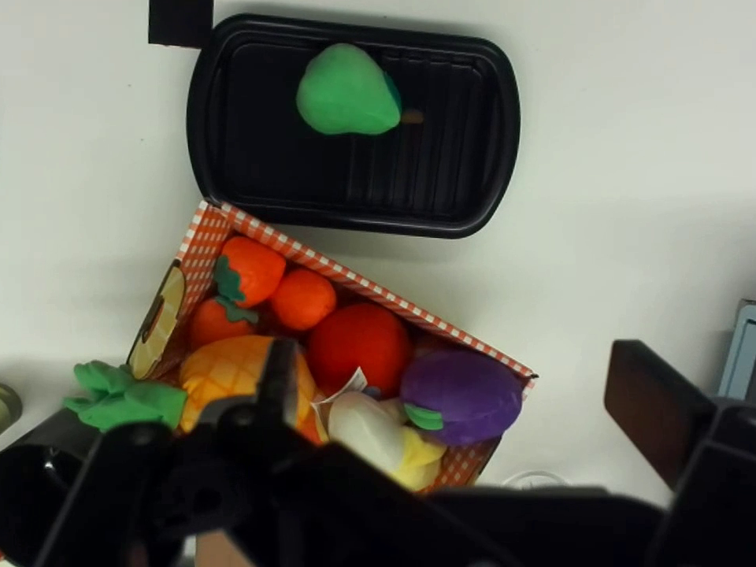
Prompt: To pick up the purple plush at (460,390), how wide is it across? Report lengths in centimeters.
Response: About 8.3 cm.

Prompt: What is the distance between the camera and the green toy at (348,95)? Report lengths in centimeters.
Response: About 41.9 cm.

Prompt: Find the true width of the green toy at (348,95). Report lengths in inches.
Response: About 2.9 in.

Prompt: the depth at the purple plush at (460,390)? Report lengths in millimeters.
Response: About 396 mm.

